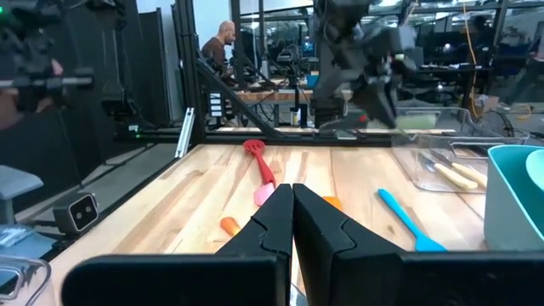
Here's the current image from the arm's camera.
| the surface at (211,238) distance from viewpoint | 0.390 meters |
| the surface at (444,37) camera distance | 3.747 meters |
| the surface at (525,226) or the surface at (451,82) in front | the surface at (525,226) |
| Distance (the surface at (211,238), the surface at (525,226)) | 0.341 meters |
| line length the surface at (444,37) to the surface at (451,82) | 0.611 meters |
